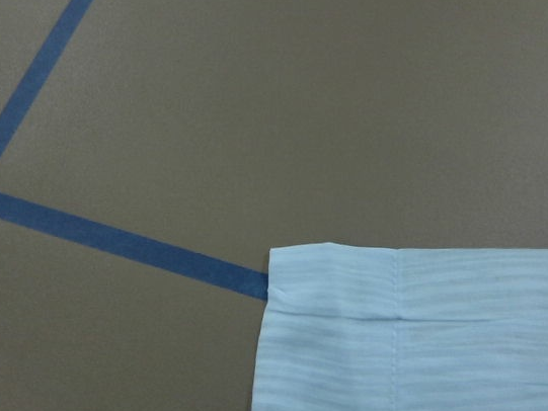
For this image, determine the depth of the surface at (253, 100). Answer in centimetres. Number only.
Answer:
20.8
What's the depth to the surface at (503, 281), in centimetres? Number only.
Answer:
18.0
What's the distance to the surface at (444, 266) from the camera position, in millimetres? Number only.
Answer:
181
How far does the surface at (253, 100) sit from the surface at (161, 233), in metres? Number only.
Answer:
0.072
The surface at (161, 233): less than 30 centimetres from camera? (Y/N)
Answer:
Y.
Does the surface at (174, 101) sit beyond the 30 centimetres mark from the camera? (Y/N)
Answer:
N.
